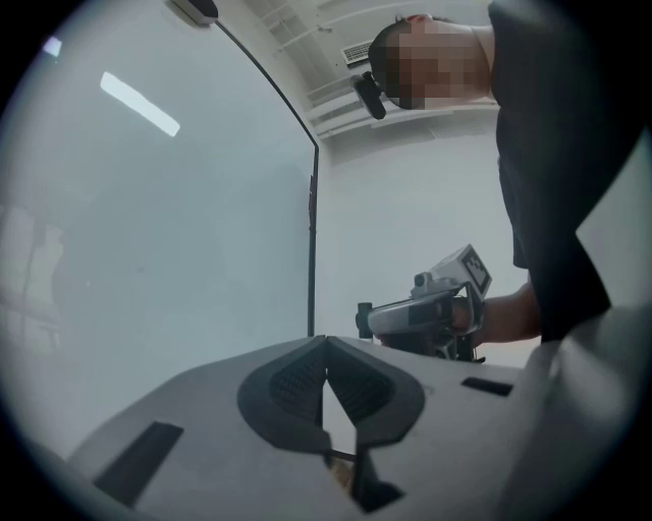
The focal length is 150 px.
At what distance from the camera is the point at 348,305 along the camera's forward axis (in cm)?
101.5

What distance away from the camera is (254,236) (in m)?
0.211

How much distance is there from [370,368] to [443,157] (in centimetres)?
172.8

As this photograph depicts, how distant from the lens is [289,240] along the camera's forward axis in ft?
0.923

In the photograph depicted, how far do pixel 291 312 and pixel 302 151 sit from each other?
397 millimetres

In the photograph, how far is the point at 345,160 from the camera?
142.8 centimetres

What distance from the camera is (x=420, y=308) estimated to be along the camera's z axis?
14.6cm

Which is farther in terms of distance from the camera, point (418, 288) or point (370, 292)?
point (370, 292)

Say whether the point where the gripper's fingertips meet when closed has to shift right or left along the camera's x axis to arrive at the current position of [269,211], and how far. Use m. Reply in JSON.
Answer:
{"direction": "left", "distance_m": 0.100}

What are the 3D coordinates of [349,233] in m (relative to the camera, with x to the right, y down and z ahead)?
(0.191, -0.208, 1.169)

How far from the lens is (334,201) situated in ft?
4.321

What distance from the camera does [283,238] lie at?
0.267m

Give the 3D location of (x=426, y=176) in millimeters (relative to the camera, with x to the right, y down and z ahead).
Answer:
(839, -699, 1048)

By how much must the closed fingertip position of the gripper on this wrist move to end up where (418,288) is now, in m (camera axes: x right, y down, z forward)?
(0.134, -0.010, 0.102)

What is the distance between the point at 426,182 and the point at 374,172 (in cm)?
46.2

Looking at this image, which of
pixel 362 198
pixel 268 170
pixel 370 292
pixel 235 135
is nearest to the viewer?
pixel 235 135

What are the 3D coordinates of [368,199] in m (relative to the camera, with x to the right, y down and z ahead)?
(0.354, -0.500, 1.193)

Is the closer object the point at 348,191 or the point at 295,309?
the point at 295,309

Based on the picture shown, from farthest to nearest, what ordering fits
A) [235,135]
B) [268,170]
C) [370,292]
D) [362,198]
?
[362,198]
[370,292]
[268,170]
[235,135]

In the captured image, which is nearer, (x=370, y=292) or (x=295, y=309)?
(x=295, y=309)

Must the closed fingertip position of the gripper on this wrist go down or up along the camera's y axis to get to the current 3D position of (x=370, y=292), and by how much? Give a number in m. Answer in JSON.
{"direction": "down", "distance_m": 0.161}

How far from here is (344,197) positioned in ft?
4.221

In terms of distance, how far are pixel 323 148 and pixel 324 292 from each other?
1.355 meters

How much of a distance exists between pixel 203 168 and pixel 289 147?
0.231 meters

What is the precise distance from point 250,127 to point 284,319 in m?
0.336

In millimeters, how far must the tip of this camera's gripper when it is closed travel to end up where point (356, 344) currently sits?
20

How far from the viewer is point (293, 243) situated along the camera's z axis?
0.959ft
